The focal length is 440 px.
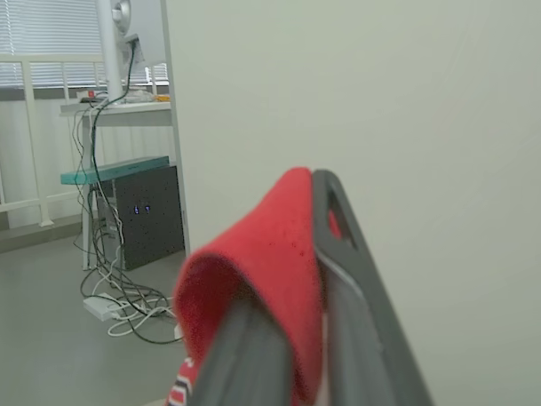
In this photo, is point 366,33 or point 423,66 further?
point 366,33

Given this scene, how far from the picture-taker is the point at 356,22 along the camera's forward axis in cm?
65.2

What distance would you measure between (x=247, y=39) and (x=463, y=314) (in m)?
0.631

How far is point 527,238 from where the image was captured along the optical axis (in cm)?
50.8

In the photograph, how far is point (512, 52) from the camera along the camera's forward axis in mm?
486

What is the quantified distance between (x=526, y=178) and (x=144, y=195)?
75.62 inches

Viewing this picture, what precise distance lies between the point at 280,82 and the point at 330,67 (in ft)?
0.413

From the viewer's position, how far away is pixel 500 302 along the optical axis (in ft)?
1.783

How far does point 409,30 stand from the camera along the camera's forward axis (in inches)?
23.03

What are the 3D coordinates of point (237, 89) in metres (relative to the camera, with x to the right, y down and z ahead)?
(-0.067, -0.237, 0.897)

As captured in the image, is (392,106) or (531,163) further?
(392,106)

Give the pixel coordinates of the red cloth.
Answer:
(266,262)

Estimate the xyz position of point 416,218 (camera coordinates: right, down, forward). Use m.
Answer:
(0.213, 0.023, 0.624)

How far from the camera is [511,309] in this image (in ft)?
1.757

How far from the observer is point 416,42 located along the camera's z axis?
0.581 meters

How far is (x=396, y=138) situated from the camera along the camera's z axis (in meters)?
0.629

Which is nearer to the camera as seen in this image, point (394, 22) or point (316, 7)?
point (394, 22)

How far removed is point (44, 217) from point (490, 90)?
3.181m
